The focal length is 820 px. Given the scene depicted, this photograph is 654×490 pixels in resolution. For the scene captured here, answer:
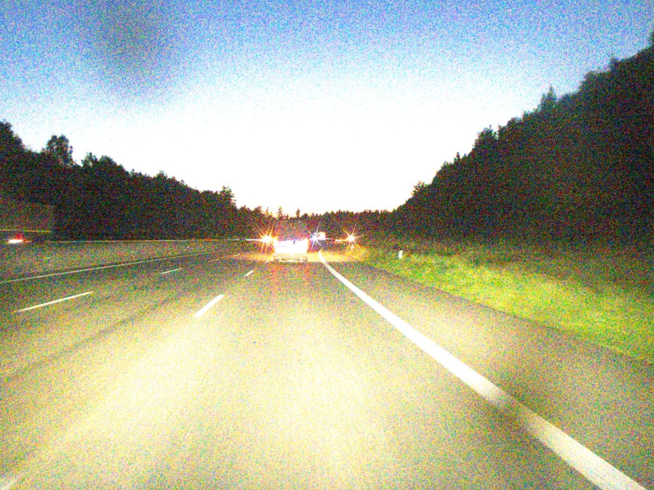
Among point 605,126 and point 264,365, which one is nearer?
point 264,365

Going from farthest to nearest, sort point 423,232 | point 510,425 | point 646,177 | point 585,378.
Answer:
point 423,232
point 646,177
point 585,378
point 510,425

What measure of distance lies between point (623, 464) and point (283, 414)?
9.15 ft

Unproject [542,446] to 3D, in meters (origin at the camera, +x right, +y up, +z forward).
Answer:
(1.62, -1.45, 6.23)

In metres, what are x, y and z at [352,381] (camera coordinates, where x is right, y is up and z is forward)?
(0.28, -1.43, 8.96)

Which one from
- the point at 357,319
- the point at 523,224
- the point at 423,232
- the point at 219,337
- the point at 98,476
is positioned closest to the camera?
the point at 98,476

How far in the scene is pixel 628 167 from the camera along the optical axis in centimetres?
3549

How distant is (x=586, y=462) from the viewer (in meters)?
5.82

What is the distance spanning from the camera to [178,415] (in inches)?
279

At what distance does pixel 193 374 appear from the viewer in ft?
30.1

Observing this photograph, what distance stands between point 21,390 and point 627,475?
5516mm

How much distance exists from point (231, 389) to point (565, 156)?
1716 inches

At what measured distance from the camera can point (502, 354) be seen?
11404 mm

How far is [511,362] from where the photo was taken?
10600 millimetres

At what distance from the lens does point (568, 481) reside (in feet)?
17.8

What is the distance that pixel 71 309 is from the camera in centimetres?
1667

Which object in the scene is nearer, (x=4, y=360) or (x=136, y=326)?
(x=4, y=360)

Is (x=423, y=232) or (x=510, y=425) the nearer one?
(x=510, y=425)

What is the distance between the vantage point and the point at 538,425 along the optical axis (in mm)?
6980

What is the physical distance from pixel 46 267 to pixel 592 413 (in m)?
29.9

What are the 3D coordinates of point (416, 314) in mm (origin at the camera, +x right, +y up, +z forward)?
(1856, -1380, 17145)

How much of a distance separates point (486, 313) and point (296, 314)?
4.27 m

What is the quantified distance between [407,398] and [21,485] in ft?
13.2
